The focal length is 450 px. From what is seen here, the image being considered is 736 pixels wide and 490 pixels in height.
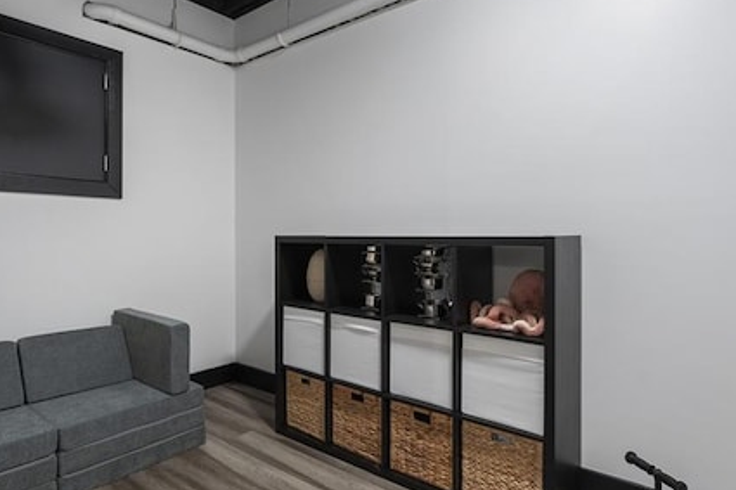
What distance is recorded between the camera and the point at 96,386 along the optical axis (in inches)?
103

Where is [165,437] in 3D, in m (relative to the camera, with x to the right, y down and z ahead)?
(-1.11, 1.04, 2.44)

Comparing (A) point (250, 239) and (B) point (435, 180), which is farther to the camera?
(A) point (250, 239)

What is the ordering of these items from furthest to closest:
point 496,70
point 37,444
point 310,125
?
point 310,125 → point 496,70 → point 37,444

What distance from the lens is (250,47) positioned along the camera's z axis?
3.38 meters

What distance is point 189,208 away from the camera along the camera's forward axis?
3435mm

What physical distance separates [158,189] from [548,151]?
102 inches

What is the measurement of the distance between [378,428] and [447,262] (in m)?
0.94

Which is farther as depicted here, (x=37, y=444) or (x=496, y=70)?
(x=496, y=70)

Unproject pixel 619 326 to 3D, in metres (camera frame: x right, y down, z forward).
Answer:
(1.12, 0.36, 2.14)

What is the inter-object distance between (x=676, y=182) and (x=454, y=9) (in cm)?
144

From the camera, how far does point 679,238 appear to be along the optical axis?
1.98 m

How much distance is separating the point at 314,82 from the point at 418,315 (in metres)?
1.84

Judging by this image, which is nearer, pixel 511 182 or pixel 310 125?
pixel 511 182

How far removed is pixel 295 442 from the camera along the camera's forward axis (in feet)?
8.94

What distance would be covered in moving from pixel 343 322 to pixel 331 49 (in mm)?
1873

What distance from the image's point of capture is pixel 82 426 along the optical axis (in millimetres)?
2115

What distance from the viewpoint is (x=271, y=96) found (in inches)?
137

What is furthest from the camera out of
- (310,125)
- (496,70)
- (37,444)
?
(310,125)

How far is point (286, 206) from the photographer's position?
3391 millimetres

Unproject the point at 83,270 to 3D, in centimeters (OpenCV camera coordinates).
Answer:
(-183, 17, 282)

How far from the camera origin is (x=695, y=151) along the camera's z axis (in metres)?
1.94

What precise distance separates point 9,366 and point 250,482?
56.4 inches
